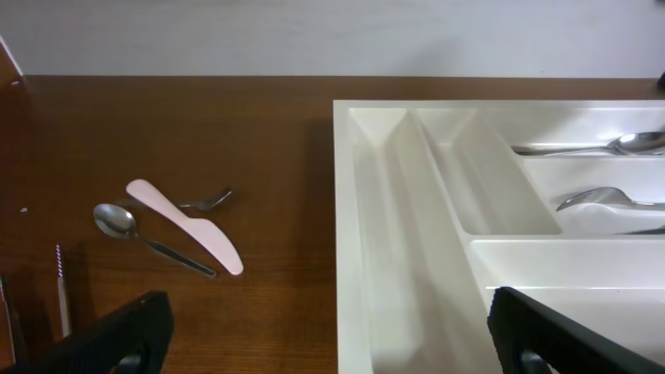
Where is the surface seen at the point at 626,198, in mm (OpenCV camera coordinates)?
(306, 12, 350)

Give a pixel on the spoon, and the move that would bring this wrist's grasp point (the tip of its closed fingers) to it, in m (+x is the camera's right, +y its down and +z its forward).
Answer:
[157,246], offset (-0.157, 0.019, 0.206)

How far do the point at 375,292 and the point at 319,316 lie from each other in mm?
52

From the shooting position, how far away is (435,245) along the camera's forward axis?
0.291m

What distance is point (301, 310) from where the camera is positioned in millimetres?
254

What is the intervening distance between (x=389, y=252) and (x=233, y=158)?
0.219m

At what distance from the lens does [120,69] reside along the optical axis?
1.993 ft

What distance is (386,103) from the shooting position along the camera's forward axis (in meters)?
0.413

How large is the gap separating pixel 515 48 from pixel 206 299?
61.0cm

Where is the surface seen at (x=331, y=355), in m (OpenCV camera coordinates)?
(-0.001, 0.114, 0.228)

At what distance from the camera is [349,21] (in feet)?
1.818

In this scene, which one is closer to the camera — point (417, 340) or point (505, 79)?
point (417, 340)

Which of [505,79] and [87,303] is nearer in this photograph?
[87,303]

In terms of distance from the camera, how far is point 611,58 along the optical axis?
0.579 m

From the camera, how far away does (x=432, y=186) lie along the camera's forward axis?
0.311 meters

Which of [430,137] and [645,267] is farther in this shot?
[430,137]

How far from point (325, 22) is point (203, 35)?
21.0 cm

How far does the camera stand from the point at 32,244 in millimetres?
305
